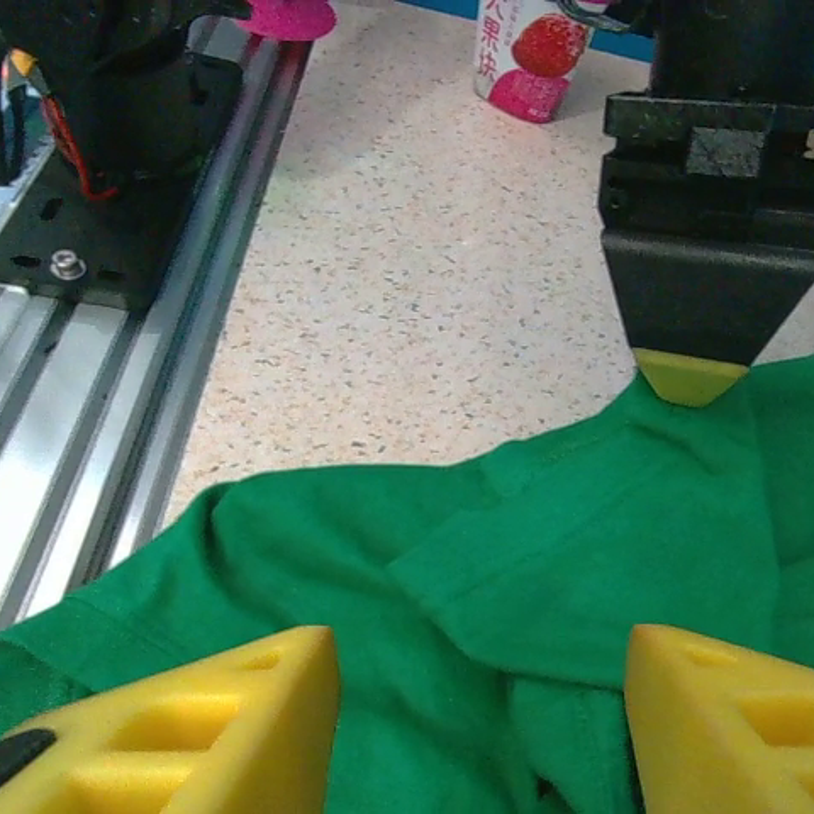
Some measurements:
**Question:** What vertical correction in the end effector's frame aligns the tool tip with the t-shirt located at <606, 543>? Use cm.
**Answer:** 6.4 down

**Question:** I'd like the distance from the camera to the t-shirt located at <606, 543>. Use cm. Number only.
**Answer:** 22.1

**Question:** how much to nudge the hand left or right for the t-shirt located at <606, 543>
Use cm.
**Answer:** 4.3 to the right

